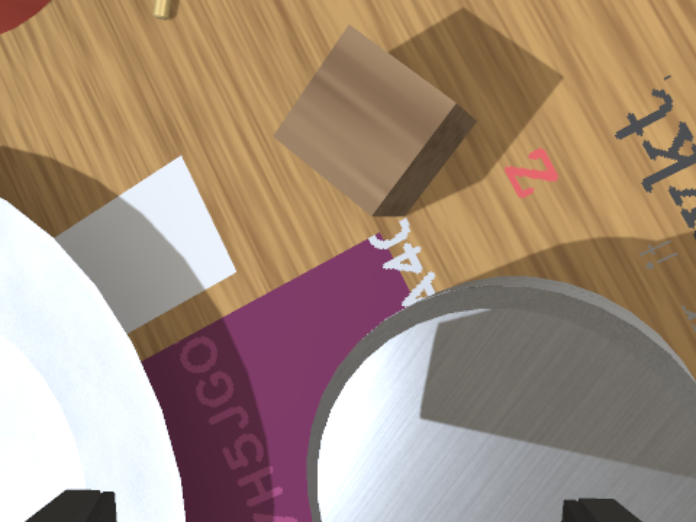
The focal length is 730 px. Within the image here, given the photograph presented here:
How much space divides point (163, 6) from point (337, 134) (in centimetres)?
7.5

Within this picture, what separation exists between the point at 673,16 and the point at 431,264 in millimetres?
76

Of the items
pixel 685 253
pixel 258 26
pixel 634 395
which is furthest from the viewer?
pixel 258 26

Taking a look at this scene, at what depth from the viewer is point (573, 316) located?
0.138 metres

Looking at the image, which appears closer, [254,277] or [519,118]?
[519,118]

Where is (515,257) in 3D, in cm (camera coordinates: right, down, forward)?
(4.0, -0.1, 17.4)

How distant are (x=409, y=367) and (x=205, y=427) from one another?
8.1 centimetres

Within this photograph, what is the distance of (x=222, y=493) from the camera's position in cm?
20.3

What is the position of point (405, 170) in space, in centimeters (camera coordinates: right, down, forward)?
(1.2, -1.9, 15.2)

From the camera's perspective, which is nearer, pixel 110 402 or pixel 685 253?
pixel 685 253

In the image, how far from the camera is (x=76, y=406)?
20.9 centimetres

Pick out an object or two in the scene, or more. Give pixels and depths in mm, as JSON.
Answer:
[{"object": "can", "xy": [516, 415], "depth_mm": 142}, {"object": "block", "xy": [373, 126], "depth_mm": 154}]

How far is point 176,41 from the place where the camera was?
0.656 feet

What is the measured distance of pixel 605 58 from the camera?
0.166 metres

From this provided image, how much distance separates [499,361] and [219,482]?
0.099 m

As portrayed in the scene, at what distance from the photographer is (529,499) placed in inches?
5.58

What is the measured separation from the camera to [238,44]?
0.194 metres

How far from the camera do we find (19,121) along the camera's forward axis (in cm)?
21.8
